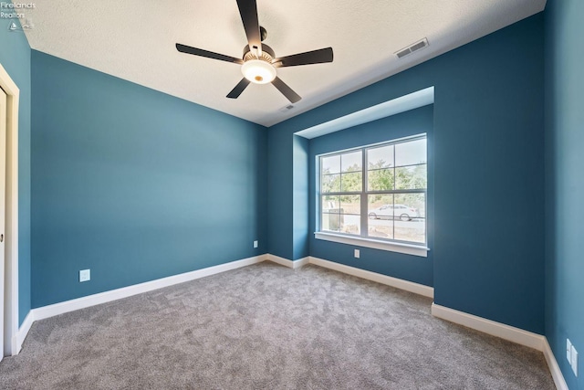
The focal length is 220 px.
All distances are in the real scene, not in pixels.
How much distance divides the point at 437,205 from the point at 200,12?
289 cm

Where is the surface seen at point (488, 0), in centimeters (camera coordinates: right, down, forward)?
(156, -154, 171)

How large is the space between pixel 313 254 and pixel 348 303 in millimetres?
1647

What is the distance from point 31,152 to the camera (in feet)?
7.25

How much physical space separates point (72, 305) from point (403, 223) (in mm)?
4217

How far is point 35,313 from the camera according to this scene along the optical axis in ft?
7.19

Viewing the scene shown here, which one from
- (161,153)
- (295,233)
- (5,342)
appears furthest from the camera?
(295,233)

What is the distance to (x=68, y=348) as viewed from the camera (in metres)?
1.79

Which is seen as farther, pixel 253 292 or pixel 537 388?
pixel 253 292

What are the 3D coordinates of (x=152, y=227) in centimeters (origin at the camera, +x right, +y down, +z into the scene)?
(-193, 46, 301)

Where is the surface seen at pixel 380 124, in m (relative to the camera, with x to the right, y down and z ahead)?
(1.38, -1.10, 3.38)

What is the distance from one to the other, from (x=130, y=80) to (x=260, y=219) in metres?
2.92

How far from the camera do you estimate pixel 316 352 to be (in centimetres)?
176

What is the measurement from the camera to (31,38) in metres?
2.08

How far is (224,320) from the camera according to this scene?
2236mm

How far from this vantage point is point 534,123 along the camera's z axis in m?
1.83

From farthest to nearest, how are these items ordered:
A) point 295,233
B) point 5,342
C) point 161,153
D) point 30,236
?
point 295,233 → point 161,153 → point 30,236 → point 5,342

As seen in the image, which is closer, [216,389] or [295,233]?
[216,389]

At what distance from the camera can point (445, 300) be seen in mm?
2254

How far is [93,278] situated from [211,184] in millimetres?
1871

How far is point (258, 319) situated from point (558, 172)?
2750 millimetres

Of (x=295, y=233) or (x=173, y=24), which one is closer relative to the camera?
(x=173, y=24)

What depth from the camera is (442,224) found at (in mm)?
2299
